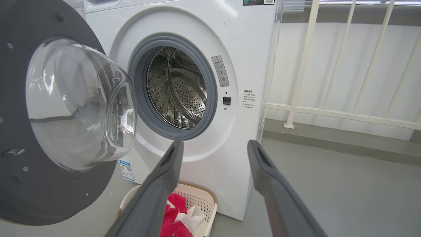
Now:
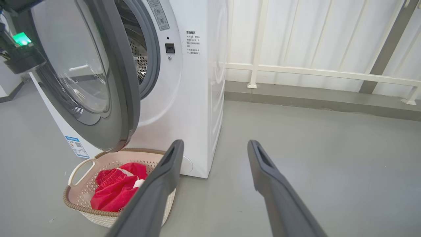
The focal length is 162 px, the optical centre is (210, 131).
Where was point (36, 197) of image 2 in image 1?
[85, 212]
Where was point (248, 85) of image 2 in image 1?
[285, 125]
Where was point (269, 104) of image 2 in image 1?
[306, 146]
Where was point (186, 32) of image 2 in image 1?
[244, 90]
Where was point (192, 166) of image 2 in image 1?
[229, 205]
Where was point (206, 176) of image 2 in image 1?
[241, 218]
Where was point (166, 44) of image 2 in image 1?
[224, 97]
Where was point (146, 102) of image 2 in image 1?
[197, 141]
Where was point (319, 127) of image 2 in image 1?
[364, 178]
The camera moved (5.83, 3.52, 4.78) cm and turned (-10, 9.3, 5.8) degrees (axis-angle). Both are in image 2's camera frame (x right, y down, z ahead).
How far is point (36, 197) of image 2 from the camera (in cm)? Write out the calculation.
In image 1: (85, 212)
Lens distortion: too large to triangulate
Depth: about 57.3 cm
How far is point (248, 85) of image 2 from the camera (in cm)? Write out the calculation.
In image 1: (285, 125)
Lens distortion: small
Corrected for the turn = (285, 125) rotated by (10, -9.3, -5.8) degrees = (254, 91)
Disparity in x = 254 - 248 = 6 px, too small to triangulate
Depth: about 127.8 cm
